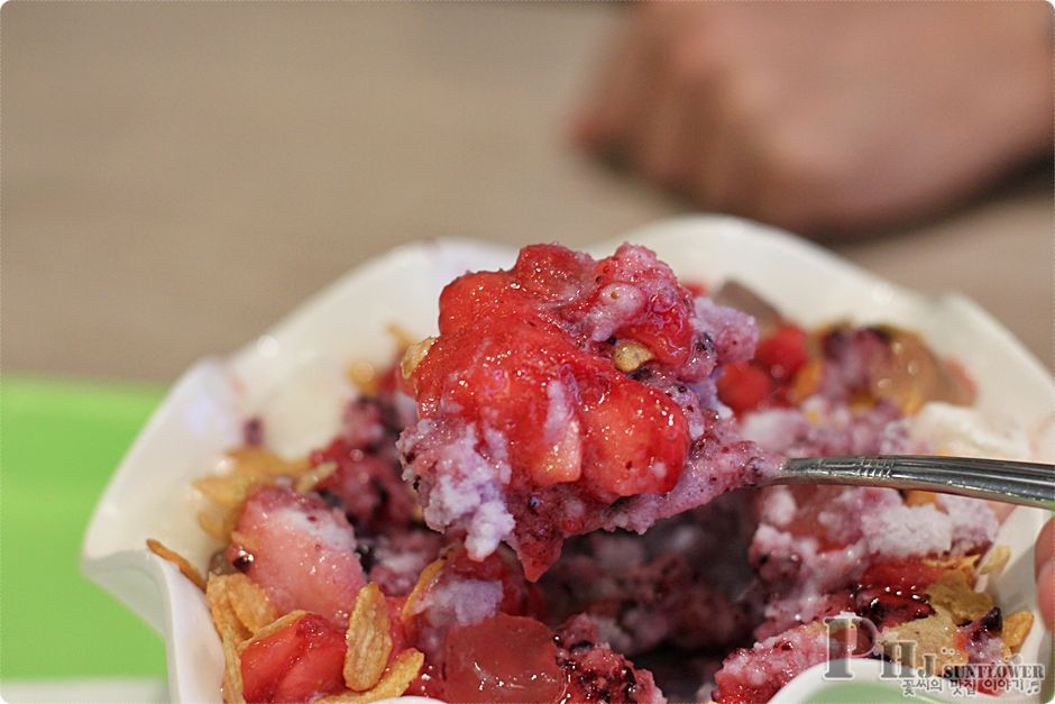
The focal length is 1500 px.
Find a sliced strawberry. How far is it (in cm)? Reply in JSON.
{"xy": [299, 552], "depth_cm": 25.0}
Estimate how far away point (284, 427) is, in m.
0.30
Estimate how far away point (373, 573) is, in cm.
25.6
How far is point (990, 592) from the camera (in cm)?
24.9
